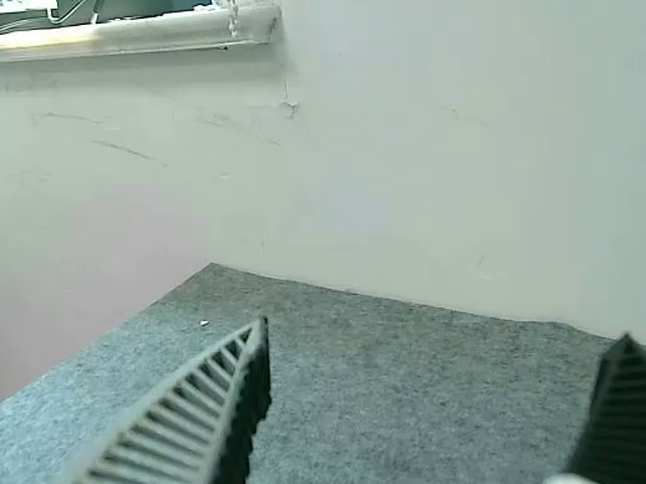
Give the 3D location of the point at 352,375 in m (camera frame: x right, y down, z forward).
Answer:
(0.024, 0.106, 0.446)

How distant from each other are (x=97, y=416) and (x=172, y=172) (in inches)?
11.67

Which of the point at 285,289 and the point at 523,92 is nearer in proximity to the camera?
the point at 523,92

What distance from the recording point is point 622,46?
387 millimetres

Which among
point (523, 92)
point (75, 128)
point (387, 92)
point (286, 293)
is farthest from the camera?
point (75, 128)

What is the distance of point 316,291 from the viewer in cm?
57.8

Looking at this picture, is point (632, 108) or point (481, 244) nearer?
point (632, 108)

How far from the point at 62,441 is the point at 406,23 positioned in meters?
0.411

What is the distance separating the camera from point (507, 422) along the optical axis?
15.05 inches

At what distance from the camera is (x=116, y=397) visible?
0.448m

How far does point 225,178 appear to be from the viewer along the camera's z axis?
0.603 meters

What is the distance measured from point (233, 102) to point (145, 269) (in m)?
0.274

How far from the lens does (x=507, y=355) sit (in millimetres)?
450

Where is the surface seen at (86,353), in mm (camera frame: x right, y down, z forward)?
(-213, 101, 511)

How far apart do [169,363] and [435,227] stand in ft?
0.855

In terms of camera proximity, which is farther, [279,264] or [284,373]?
[279,264]

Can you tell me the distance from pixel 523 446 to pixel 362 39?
33.7cm

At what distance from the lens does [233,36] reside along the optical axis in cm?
48.8

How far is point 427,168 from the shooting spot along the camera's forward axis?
488 mm

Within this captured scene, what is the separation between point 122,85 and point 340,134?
0.273m

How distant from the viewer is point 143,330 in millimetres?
538

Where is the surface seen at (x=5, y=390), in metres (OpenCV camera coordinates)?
(-0.583, 0.272, 1.043)

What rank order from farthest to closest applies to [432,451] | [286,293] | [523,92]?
[286,293], [523,92], [432,451]
